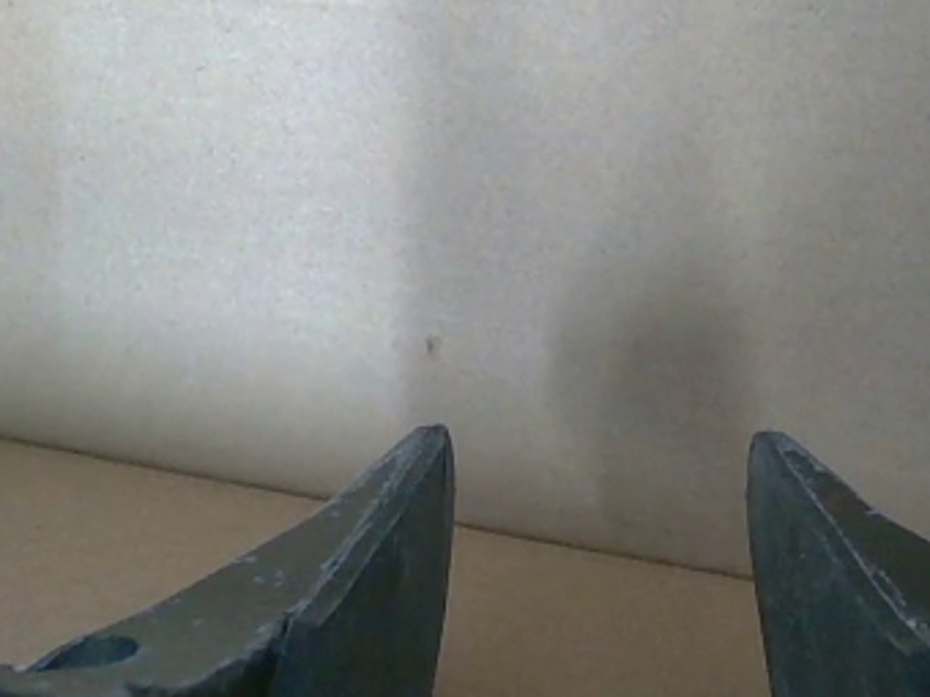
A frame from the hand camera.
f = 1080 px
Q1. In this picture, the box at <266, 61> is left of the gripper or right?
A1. left

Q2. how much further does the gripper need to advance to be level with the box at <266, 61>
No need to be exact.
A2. 6 cm

